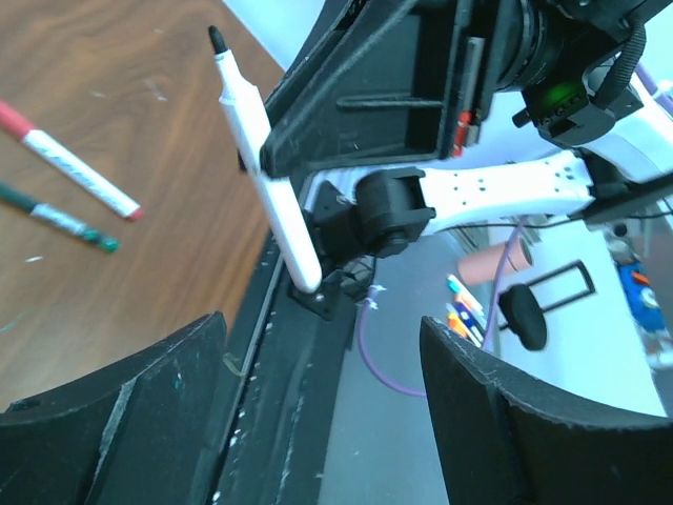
Suppose the green pen located at (x=45, y=213) leans over sideways onto the white pen located at (x=242, y=102). Which side of the green pen located at (x=45, y=213) should be propped, left or right, camera's view?
right
If the green pen located at (x=45, y=213) were nudged toward the picture's centre line, which way would it travel, left or right?
right
Towing the green pen located at (x=45, y=213) and the white pen located at (x=242, y=102) away from the lens together, is the green pen located at (x=45, y=213) the trailing one?
no
If the stubby pink marker located at (x=40, y=142) tows the white pen located at (x=242, y=102) behind it, which way is the pair heading in the image, right or left?
left
